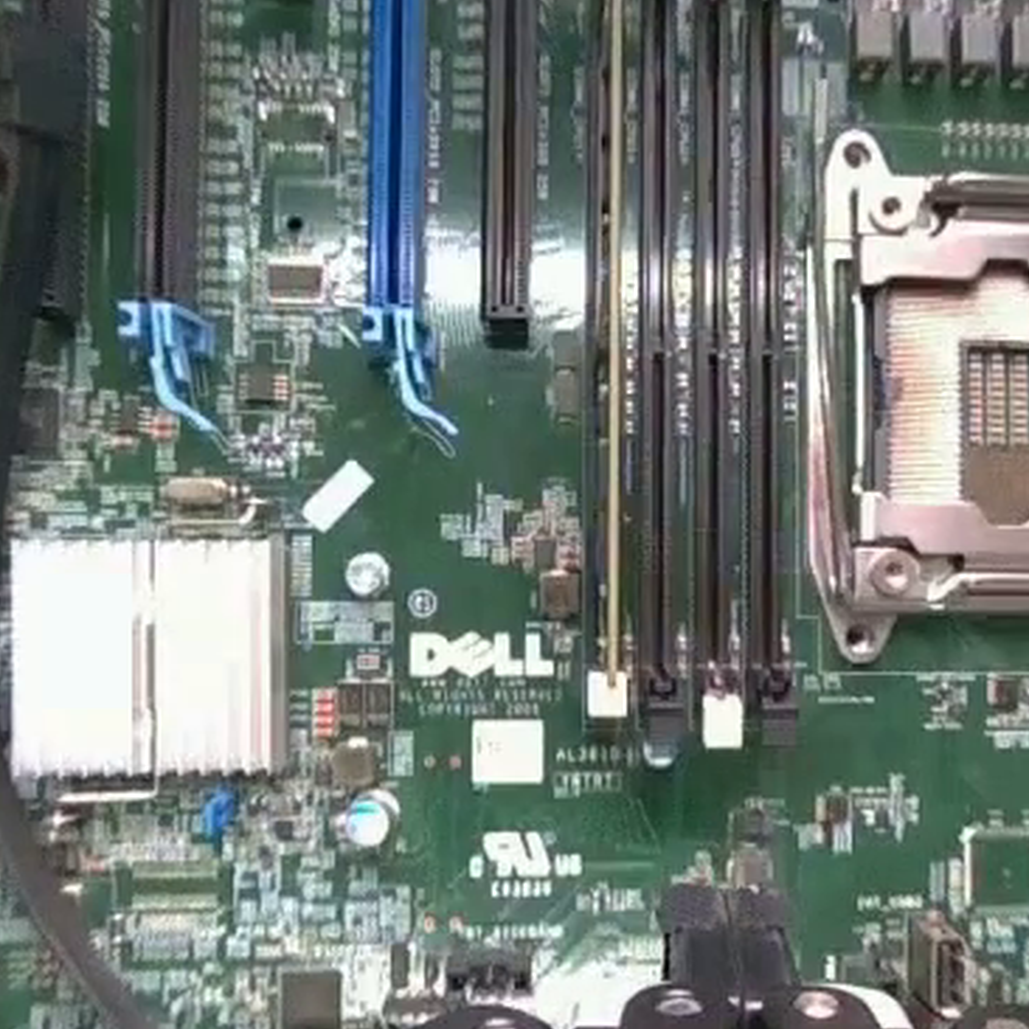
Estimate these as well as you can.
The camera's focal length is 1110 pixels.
> Does the finned heatsink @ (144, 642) stay within the width that fits between gripper fingers opened to 10 centimetres? Return a boolean.
true
> So in this shot, is the motherboard @ (631, 434) right or left of the finned heatsink?
right
> Which direction, right or left, would a robot push the processor socket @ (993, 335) to get it to the motherboard @ (631, 434)?
left
> Image-space vertical direction needed to move the motherboard @ (631, 434) onto the finned heatsink: up or down?
down
> In screen terms, is the finned heatsink up or down from the processor socket?
down
